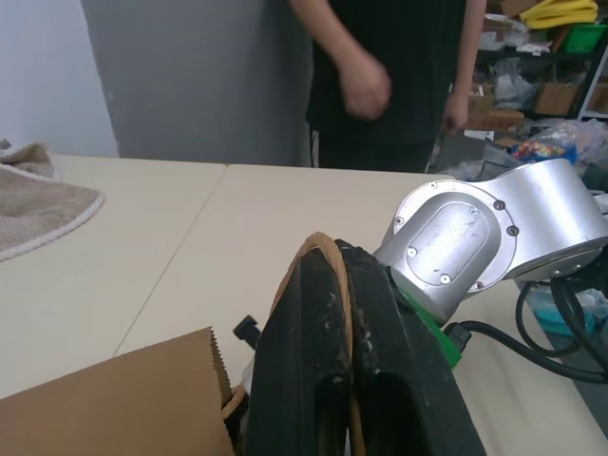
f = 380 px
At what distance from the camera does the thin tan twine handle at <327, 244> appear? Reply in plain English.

It's about 3.2 inches away.

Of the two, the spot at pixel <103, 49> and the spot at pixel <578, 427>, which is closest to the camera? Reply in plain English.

The spot at pixel <578, 427>.

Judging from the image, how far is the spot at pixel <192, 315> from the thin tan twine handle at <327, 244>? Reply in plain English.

roughly 12.3 inches

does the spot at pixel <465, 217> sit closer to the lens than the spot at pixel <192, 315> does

Yes

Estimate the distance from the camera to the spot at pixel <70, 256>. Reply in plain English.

Depth: 17.1 inches.

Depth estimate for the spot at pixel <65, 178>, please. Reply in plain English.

23.7 inches.

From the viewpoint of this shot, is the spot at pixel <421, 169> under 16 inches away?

No

